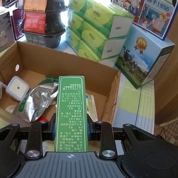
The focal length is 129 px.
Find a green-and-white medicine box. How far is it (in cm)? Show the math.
Pixel: (70, 113)
Opposite edges: (56, 113), (86, 114)
Span in the image = sqrt((86 - 56)**2 + (114 - 113)**2) = 30 px
Actual span ~ 2.7 cm
Distance from the camera = focal length * actual span / span in the image = 129 * 2.7 / 30 = 11.6 cm
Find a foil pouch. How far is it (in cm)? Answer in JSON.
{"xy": [35, 101], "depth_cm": 34.1}
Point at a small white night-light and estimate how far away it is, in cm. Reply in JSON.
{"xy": [17, 90], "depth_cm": 36.4}
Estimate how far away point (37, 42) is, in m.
0.54
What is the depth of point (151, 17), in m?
0.31
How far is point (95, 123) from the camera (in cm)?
10.2
